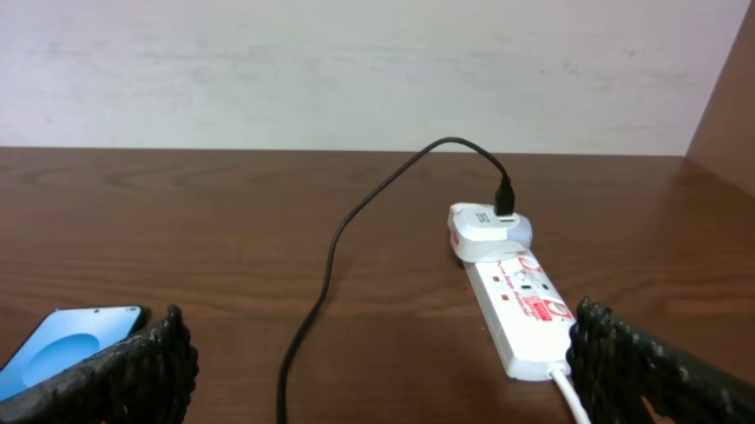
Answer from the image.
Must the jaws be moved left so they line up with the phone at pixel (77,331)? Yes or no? Yes
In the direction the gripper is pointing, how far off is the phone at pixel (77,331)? 15.3 centimetres
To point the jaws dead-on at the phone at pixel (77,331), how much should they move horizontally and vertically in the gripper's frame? Left by 23.0 centimetres / down by 13.5 centimetres
